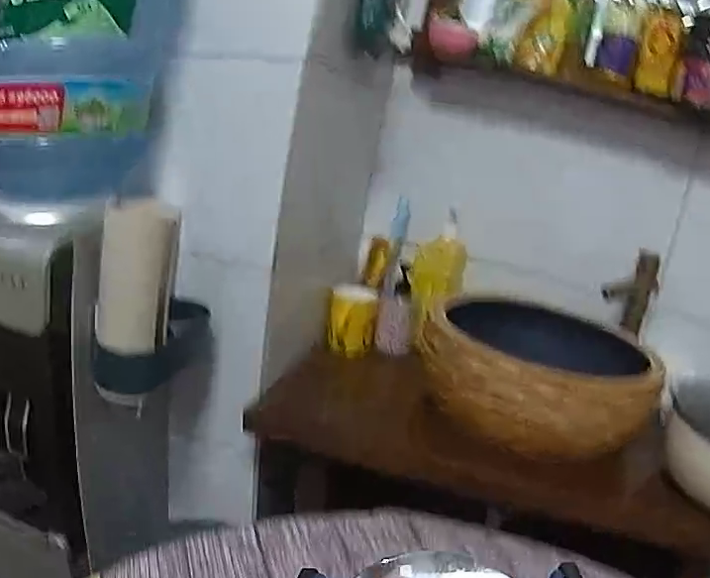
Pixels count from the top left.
Along the camera's viewing axis, point x=266, y=22 is 787 millimetres out.
In this image, the depth of point x=99, y=173 is roughly 751 millimetres.
The z-distance from the camera to point x=170, y=362 is 759 millimetres.
The estimated distance from point x=99, y=173 to point x=352, y=270 is 579 millimetres.
Point x=352, y=270 sits 1207 millimetres from the camera.
From the camera's viewpoint, the closer of point x=652, y=115 and point x=508, y=376 is point x=508, y=376.
